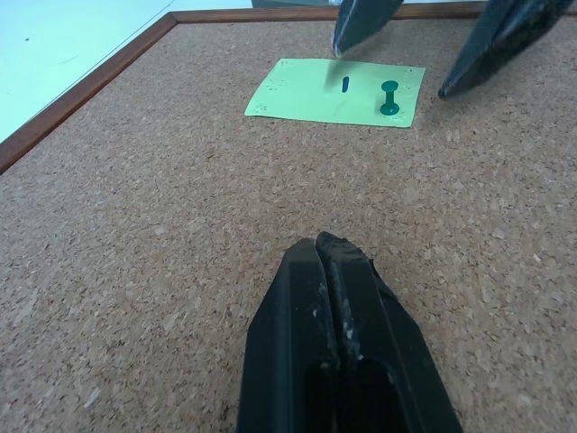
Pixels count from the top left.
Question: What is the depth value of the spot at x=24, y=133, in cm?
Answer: ~18.0 centimetres

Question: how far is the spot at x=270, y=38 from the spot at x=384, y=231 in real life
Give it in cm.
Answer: ~16.0 centimetres

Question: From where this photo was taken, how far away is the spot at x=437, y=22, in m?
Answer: ~0.199 metres

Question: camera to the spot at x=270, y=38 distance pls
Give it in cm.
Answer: ~21.5 centimetres

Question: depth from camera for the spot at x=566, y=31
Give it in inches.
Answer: ~6.8 inches

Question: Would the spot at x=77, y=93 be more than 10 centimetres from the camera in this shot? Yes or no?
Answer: yes

